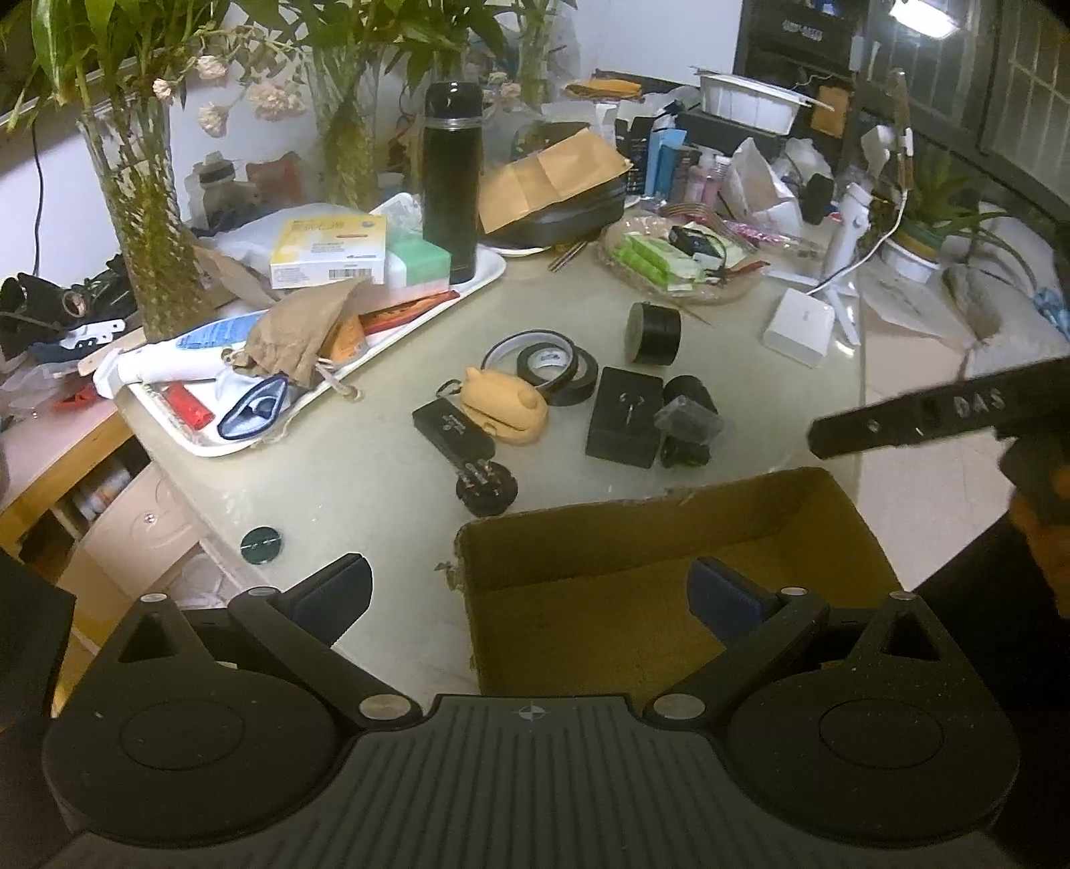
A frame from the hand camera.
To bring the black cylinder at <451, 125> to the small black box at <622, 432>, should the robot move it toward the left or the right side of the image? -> Right
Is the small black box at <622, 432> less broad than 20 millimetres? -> No
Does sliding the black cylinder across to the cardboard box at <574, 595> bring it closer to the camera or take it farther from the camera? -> Closer
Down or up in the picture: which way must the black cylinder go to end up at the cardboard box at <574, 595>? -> Down
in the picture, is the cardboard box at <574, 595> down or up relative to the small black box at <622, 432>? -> Down
